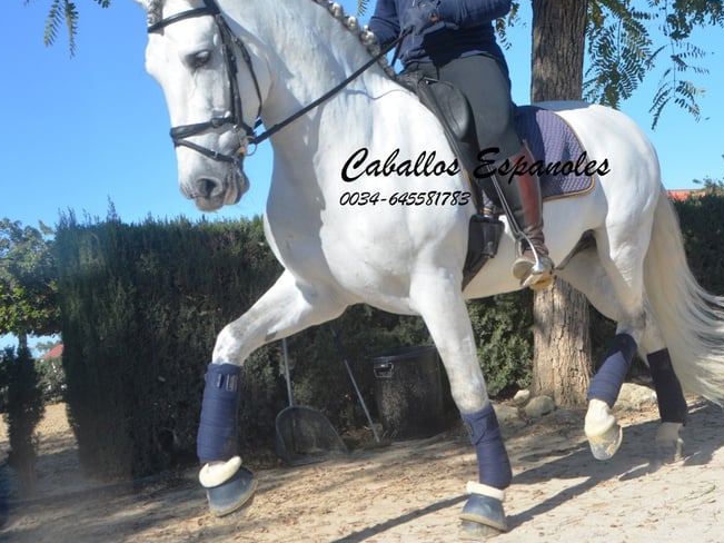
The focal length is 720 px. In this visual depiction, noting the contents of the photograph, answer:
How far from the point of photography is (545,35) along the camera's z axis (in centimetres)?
653

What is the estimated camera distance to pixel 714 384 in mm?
4827

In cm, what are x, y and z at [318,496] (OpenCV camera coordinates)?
(-28, 147, 469)

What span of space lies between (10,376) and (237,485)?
3016 mm

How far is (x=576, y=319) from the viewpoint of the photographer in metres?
6.70

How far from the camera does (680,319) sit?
15.7ft

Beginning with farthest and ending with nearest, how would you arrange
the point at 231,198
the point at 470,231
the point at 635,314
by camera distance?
the point at 635,314 > the point at 470,231 > the point at 231,198

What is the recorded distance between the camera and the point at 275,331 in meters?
3.61

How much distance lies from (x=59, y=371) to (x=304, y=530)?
5.85 meters

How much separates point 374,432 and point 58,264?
2.99 m

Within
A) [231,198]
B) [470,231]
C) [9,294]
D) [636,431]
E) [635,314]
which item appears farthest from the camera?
[9,294]

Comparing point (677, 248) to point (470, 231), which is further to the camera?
point (677, 248)

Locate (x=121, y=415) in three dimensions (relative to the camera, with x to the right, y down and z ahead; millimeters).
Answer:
(-1878, 1126, 5616)

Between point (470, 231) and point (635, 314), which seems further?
point (635, 314)

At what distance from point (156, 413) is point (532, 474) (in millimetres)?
2963

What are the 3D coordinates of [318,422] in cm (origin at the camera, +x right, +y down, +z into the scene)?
(-37, 127, 606)

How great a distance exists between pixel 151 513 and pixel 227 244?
2.31m

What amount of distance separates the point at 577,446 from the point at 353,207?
10.1 ft

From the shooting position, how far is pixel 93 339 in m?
5.59

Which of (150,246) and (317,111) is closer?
(317,111)

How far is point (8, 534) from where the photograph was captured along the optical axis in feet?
15.4

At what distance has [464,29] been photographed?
12.3 feet

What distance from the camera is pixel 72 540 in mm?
4442
